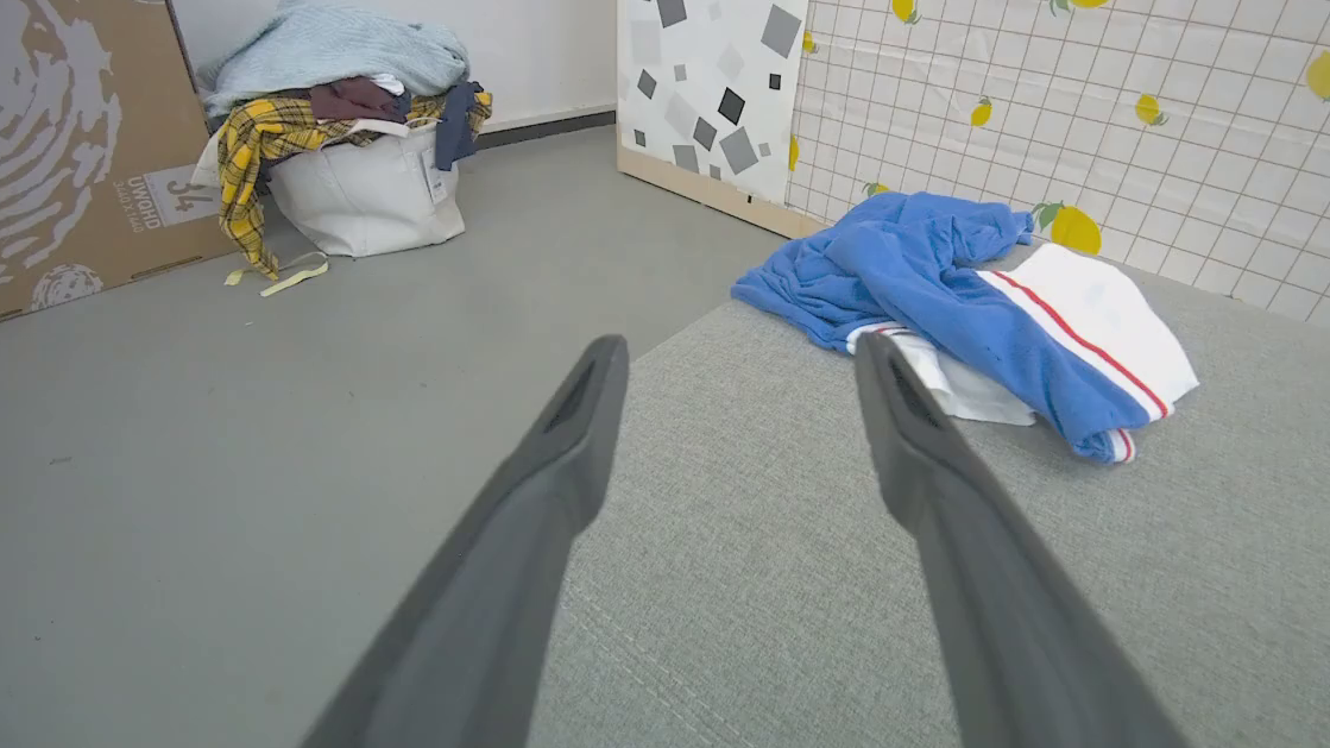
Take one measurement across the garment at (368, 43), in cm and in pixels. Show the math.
Physical size ~ 43.5 cm
Opposite edges: (222, 58), (454, 35)
Size in the image = sqrt((454 - 222)**2 + (58 - 35)**2) = 233 px
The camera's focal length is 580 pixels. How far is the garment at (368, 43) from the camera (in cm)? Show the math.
Depth = focal length * physical size / size in the image = 580 * 43.5 / 233 = 108.3 cm
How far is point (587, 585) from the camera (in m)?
0.23
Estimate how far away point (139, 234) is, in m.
1.06
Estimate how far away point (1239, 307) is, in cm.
44.2
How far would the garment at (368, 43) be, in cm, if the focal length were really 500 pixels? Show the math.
Depth = focal length * physical size / size in the image = 500 * 43.5 / 233 = 93.3 cm
